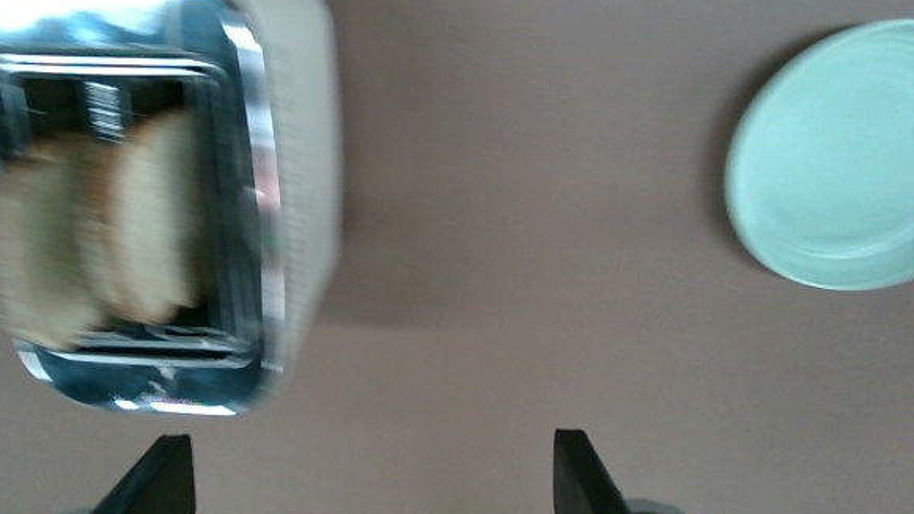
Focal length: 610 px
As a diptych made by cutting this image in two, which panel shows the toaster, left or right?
left
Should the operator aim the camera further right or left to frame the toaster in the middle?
left
